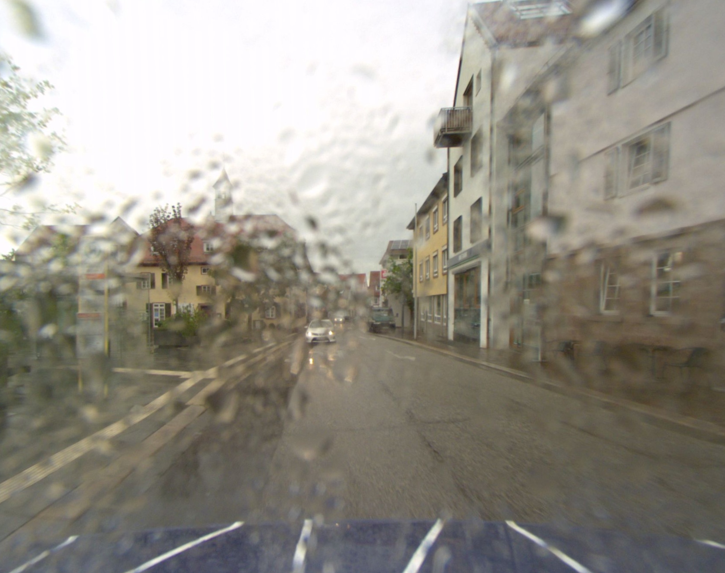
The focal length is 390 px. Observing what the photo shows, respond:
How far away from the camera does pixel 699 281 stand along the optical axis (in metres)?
8.60

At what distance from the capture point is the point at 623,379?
10.1 meters

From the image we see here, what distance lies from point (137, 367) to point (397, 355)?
9449mm

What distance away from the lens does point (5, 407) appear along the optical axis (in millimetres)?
5967

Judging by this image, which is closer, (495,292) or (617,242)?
(617,242)

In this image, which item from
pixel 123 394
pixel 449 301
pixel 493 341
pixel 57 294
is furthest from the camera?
pixel 449 301

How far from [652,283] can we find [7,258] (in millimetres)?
55417

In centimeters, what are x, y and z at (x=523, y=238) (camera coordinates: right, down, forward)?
(612, -176, 1662)

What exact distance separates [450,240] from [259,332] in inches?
754

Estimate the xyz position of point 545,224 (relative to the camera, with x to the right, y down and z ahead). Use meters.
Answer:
(5.53, -1.82, 13.35)

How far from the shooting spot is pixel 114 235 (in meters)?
55.0

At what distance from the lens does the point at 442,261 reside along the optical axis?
2837cm

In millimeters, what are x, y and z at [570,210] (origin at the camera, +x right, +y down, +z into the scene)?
(5788, -2089, 12433)

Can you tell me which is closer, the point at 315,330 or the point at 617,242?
the point at 617,242

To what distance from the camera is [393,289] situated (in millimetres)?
47652

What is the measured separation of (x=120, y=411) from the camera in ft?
20.3

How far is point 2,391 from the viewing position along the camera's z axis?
6560mm

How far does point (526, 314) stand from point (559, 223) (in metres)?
4.67

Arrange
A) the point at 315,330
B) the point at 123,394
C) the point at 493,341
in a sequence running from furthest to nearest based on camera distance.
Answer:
1. the point at 315,330
2. the point at 493,341
3. the point at 123,394

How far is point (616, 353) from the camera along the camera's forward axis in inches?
408

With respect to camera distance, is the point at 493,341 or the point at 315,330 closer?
the point at 493,341

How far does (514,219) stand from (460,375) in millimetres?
8280

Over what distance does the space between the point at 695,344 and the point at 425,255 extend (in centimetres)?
2698
